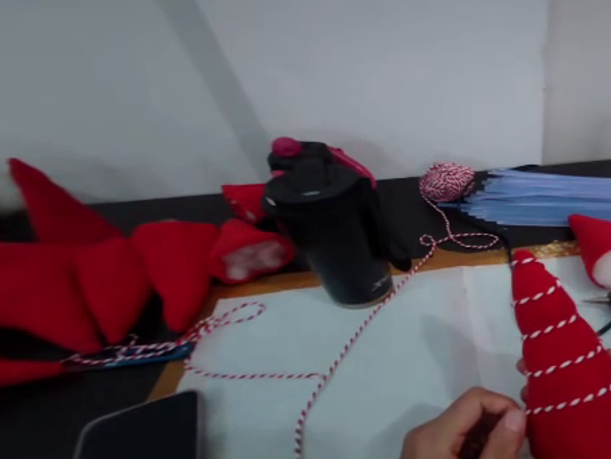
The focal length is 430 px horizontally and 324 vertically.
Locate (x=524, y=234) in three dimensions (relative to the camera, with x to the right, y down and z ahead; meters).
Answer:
(0.263, 0.011, 0.503)

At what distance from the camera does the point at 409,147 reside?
2.228ft

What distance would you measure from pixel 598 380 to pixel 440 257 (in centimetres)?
32.1

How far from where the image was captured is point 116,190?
35.07 inches

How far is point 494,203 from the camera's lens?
57.2cm

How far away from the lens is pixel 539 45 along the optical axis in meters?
0.518

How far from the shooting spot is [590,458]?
0.199 meters

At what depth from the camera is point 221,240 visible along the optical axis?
0.581 metres

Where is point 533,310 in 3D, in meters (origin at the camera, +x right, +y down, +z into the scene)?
(0.129, 0.068, 0.235)

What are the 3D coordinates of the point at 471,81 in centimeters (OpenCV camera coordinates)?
(21.7, -28.4, 57.4)

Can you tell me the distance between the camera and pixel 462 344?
0.390 metres

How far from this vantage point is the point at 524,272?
0.816ft

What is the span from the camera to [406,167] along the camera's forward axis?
69.8cm
